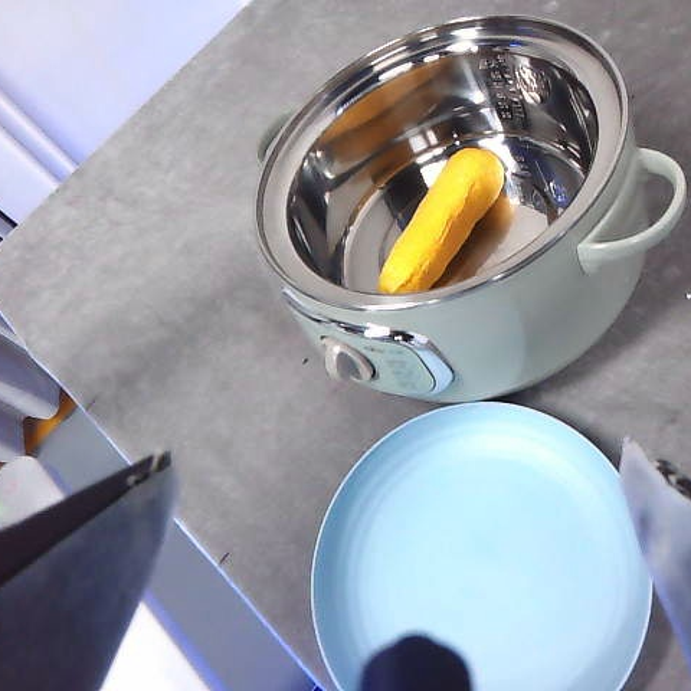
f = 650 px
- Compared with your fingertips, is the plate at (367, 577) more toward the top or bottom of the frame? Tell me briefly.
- The plate at (367, 577) is nearer the bottom of the frame than the fingertips.
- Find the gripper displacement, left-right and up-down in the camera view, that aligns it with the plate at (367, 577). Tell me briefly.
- Shift it 2.4 centimetres left and 21.5 centimetres down.
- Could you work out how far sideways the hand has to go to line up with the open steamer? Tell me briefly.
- Best guess: 6.1 centimetres right.
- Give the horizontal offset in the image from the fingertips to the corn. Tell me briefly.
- Should be 2.4 centimetres right.
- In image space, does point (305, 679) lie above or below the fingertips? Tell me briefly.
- In the picture, point (305, 679) is below the fingertips.
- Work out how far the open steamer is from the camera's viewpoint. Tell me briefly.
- 37.5 centimetres from the camera.
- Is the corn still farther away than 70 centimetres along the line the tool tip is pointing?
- no
